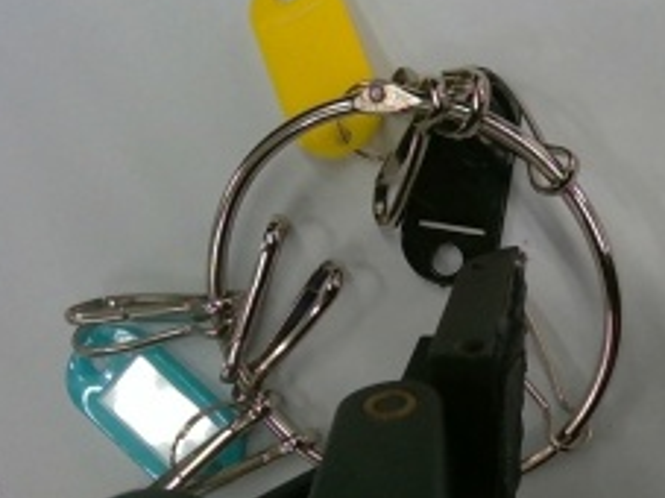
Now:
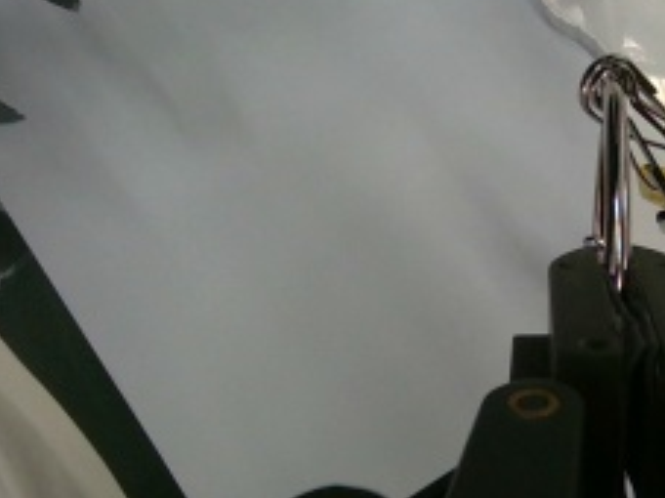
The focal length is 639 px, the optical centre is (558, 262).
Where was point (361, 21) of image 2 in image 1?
out of view
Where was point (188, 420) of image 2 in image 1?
out of view
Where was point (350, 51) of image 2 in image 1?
out of view
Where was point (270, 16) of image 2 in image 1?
out of view
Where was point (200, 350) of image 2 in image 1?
out of view
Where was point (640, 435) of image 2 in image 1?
on the gripper
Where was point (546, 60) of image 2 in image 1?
out of view
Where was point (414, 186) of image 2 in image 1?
out of view
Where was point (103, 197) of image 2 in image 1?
out of view
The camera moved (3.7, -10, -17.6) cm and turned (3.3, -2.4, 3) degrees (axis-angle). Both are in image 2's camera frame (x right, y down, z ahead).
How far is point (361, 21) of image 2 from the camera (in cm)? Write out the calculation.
Match in image 1: out of view, so can't triangulate
Depth ≈ 33.8 cm
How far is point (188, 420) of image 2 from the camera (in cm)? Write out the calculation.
Match in image 1: out of view, so can't triangulate
Depth ≈ 34.0 cm
